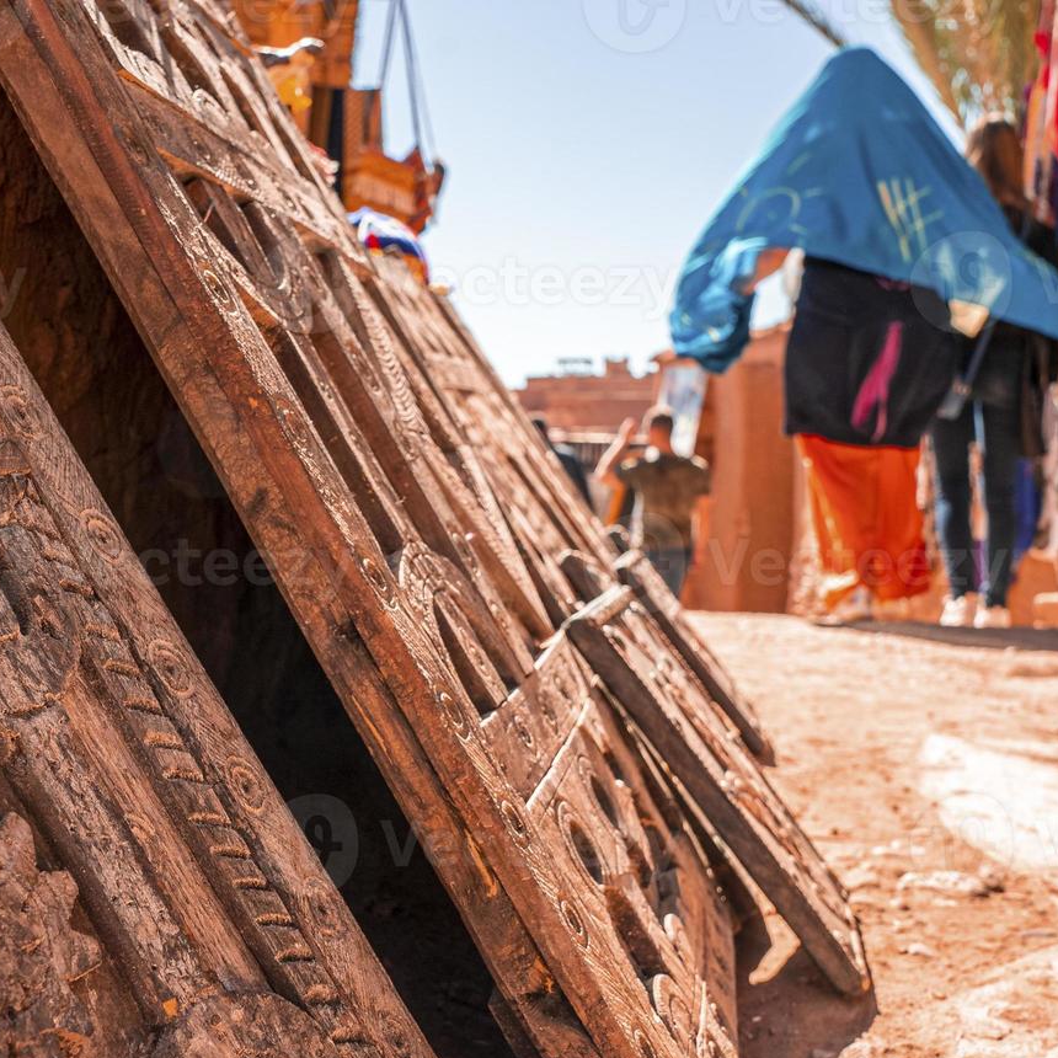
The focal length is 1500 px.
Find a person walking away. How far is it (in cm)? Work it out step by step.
Position in the image: (992, 412)
Opposite edges: (974, 625), (1014, 127)
Apparent span = √((1014 - 974)² + (625 - 127)²) = 500 px
True span ≈ 154.6 cm
Depth = focal length × true span / apparent span = 1500 × 154.6 / 500 = 463.8 cm
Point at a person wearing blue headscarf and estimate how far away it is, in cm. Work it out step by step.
Position in the image: (879, 318)
Opposite edges: (845, 53), (910, 594)
Apparent span = √((910 - 845)² + (594 - 53)²) = 545 px
True span ≈ 157.1 cm
Depth = focal length × true span / apparent span = 1500 × 157.1 / 545 = 432.4 cm
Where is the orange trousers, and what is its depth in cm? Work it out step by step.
Position in the image: (866, 518)
Opposite edges: (842, 444), (893, 599)
Apparent span = √((893 - 842)² + (599 - 444)²) = 163 px
True span ≈ 51.6 cm
Depth = focal length × true span / apparent span = 1500 × 51.6 / 163 = 474.8 cm
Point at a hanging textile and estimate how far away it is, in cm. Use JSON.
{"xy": [867, 217], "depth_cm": 415.7}
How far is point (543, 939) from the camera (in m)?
1.797
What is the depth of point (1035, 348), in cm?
450.5
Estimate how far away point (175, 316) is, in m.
1.827
